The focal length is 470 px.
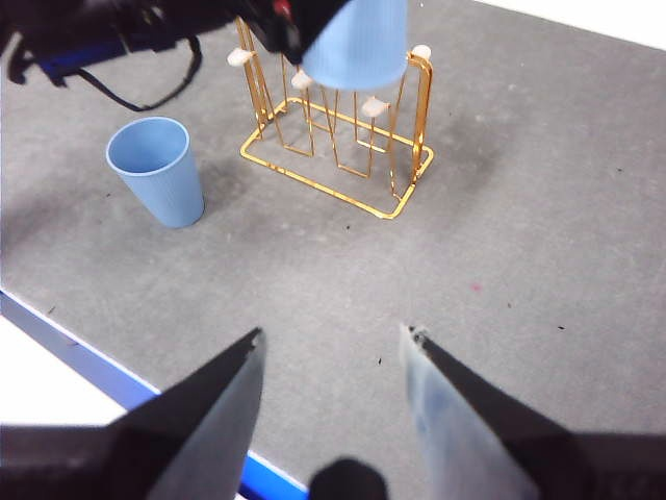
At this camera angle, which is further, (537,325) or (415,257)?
(415,257)

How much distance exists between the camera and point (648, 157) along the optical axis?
1.931 feet

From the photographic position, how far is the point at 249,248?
530 millimetres

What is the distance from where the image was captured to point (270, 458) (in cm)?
41.1

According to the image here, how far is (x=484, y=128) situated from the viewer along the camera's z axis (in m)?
0.623

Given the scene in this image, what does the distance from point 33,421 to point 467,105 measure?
2.027ft

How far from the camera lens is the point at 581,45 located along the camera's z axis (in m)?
0.716

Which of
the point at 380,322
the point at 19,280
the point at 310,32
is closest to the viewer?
the point at 310,32

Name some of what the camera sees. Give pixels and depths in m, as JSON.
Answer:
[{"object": "rack", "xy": [339, 134], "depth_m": 0.625}, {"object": "standing cup", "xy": [158, 173], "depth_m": 0.457}, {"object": "held cup", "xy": [356, 41], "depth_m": 0.297}]

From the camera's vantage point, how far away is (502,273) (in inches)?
19.86

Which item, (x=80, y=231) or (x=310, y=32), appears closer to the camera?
(x=310, y=32)

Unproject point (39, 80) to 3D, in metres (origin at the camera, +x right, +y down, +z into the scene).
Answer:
(-0.446, -0.248, 0.694)

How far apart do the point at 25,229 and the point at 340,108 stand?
41.8cm

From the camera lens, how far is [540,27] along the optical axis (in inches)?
29.29

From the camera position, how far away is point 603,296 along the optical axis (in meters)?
0.487

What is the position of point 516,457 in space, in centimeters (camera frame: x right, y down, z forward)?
(2.7, 3.2, 7.2)

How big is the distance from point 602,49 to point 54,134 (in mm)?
795

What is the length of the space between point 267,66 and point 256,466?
1.810ft
